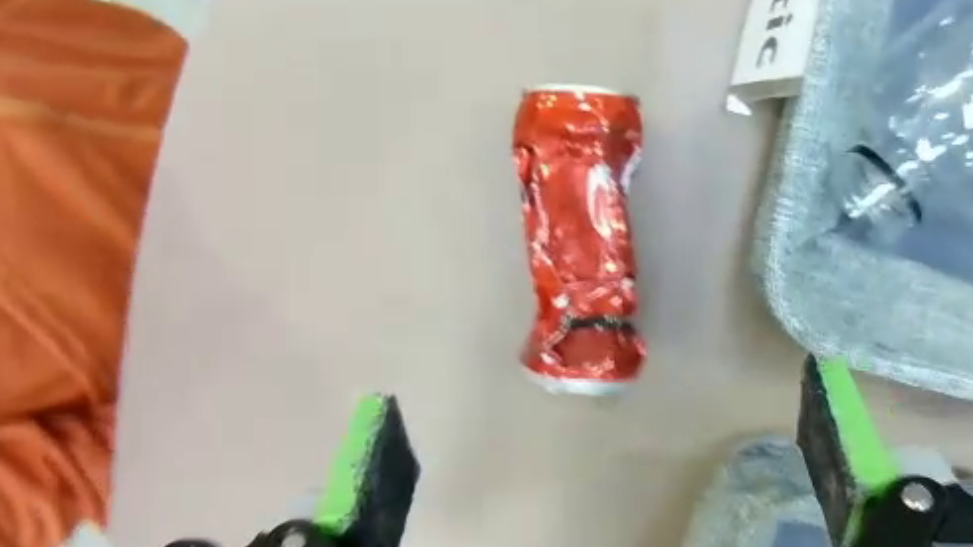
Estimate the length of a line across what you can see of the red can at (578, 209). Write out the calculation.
Actual span ≈ 12.0 cm
Edges: (576, 85), (582, 390)
Span in the image = √((582 - 576)² + (390 - 85)²) = 305 px
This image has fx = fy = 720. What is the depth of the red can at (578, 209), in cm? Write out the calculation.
Depth = focal length × actual span / span in the image = 720 × 12.0 / 305 = 28.3 cm
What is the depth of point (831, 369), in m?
0.131
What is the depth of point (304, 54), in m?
0.353
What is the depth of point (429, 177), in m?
0.339
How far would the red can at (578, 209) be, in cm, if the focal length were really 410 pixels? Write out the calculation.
Depth = focal length × actual span / span in the image = 410 × 12.0 / 305 = 16.1 cm
